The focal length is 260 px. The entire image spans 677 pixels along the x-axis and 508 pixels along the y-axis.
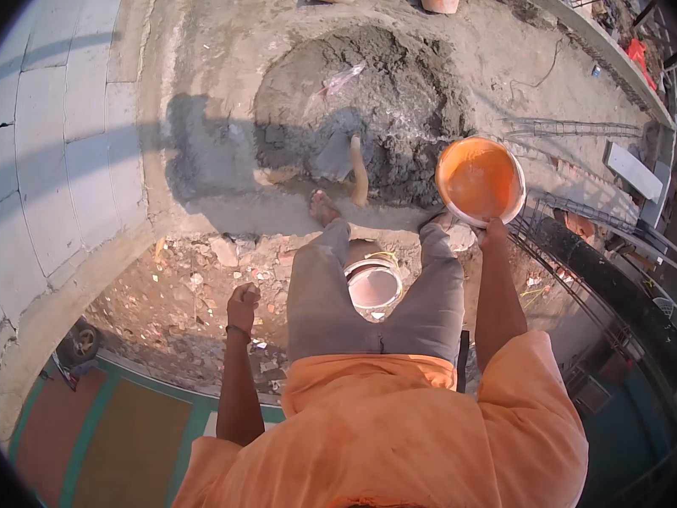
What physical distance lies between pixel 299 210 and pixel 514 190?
0.822 meters

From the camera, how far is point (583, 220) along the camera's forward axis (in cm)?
111.6

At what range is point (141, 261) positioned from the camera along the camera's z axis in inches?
54.88

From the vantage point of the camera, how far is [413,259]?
1378mm

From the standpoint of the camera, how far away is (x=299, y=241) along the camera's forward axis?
1.288 metres

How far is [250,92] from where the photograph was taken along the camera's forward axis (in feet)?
3.035

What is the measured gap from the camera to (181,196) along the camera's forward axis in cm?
107.6

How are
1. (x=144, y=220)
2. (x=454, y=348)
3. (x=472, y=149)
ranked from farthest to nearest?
(x=144, y=220) → (x=472, y=149) → (x=454, y=348)

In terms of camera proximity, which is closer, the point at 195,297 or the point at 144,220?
the point at 144,220

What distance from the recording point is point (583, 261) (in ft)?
2.995

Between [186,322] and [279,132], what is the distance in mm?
1507

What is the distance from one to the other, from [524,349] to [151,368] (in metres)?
2.945

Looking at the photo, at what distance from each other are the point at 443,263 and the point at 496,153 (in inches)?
14.16

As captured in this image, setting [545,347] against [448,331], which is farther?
[448,331]

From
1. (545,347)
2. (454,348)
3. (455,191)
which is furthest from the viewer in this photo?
(455,191)

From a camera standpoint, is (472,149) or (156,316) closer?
(472,149)

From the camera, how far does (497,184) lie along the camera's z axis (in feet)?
2.146

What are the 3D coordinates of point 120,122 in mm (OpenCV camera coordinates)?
(-794, -470, 592)

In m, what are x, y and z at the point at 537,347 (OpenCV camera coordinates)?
(0.252, 0.121, 0.243)

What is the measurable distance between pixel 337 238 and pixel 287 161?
537 millimetres

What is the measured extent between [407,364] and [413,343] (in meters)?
0.053

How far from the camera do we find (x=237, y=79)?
860mm

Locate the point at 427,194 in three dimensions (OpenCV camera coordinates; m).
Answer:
(0.396, -0.264, 1.087)
